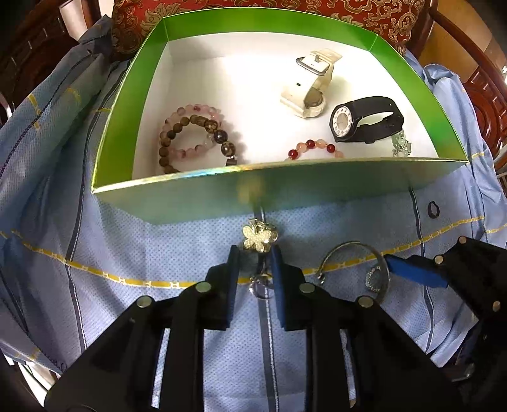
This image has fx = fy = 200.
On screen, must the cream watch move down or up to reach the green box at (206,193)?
down
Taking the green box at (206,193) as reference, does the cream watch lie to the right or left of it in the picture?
right
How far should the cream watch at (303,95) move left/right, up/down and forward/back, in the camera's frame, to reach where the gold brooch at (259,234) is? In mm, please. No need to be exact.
34 millimeters left, 102 millimeters down and 2 millimeters back
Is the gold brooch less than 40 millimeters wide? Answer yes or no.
yes
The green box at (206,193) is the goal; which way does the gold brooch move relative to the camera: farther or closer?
closer
